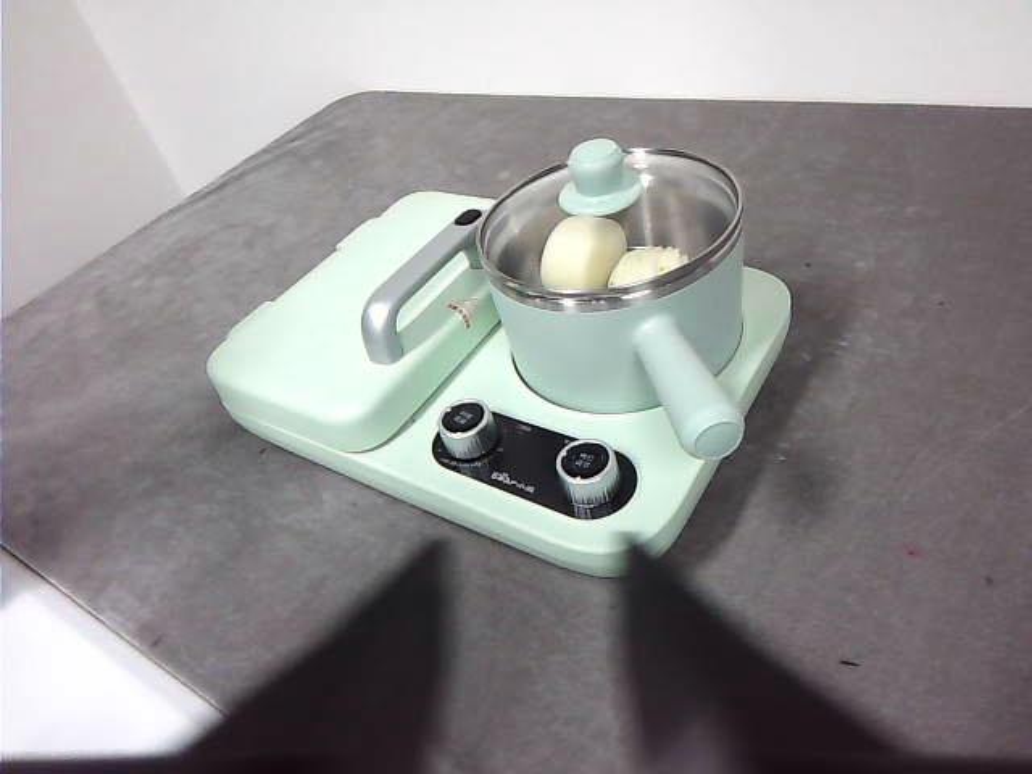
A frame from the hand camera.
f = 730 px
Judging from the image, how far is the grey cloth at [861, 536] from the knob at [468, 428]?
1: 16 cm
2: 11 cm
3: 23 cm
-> 3
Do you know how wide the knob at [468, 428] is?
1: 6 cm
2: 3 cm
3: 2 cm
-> 2
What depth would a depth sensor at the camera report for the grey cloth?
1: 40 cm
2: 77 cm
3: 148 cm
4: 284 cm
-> 1
